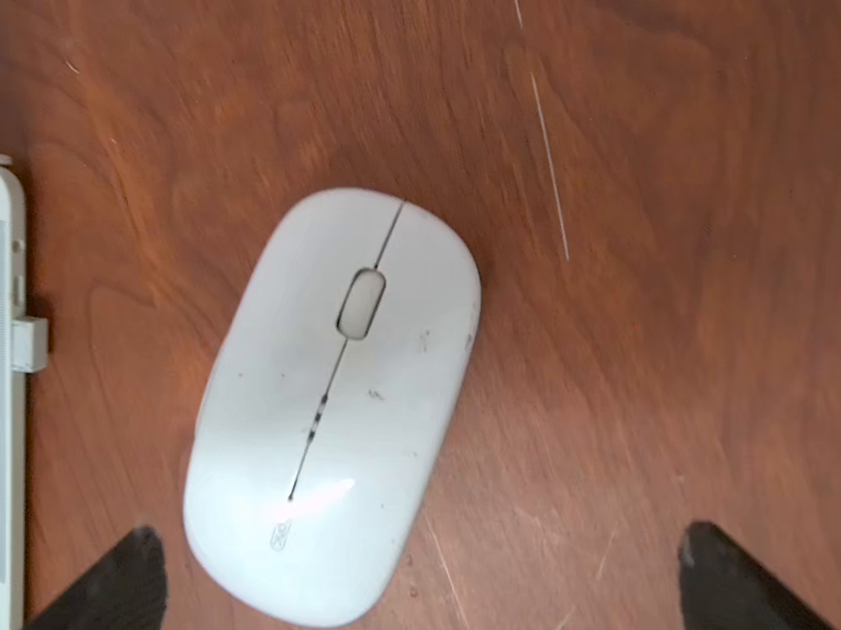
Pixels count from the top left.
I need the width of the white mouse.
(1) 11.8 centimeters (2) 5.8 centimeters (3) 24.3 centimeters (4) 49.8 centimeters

2

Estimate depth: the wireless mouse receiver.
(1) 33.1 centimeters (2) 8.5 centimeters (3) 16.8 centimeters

3

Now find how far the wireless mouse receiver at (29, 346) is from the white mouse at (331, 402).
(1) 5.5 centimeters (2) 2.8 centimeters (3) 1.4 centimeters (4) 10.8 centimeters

4

